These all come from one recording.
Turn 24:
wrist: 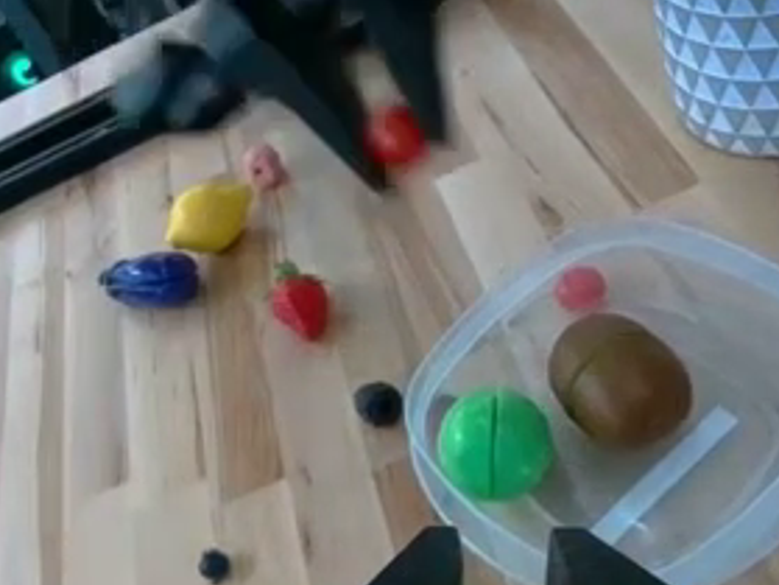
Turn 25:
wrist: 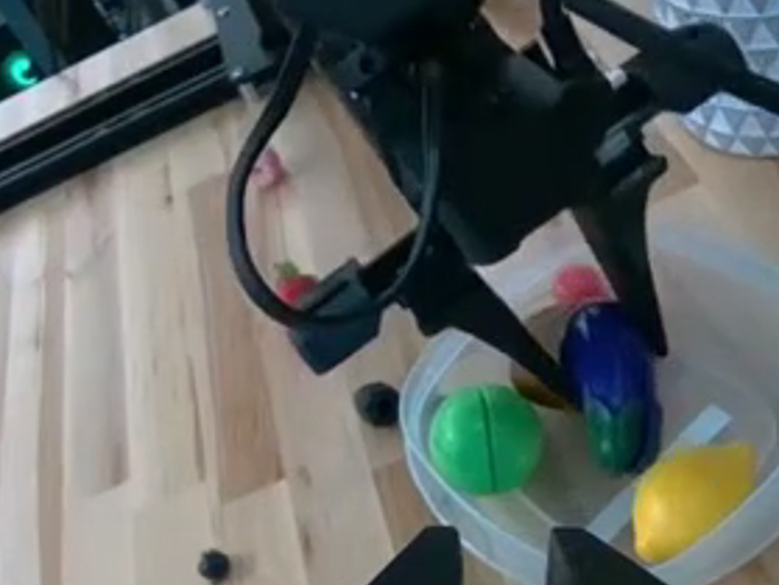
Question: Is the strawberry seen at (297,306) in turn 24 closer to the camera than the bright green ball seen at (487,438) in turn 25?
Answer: no

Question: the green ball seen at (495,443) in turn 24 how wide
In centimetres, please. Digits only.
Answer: 5.0

